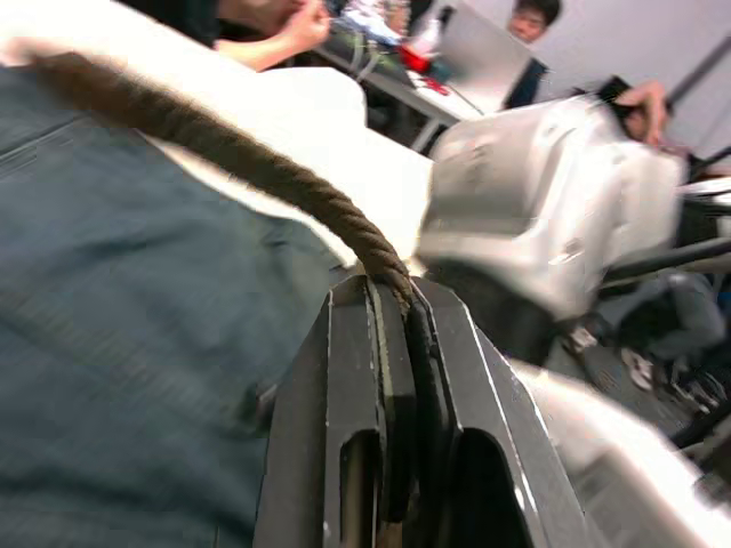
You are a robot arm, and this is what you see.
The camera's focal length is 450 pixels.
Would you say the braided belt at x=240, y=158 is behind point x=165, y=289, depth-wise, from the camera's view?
nope
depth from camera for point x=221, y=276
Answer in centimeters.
Its depth is about 28.1 centimeters.
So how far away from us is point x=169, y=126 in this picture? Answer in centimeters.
Looks like 7.0 centimeters.
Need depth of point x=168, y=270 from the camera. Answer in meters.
Close to 0.268 meters.
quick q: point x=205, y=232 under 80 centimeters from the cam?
yep
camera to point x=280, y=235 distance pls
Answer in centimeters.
Point x=280, y=235 sits about 32.9 centimeters away.
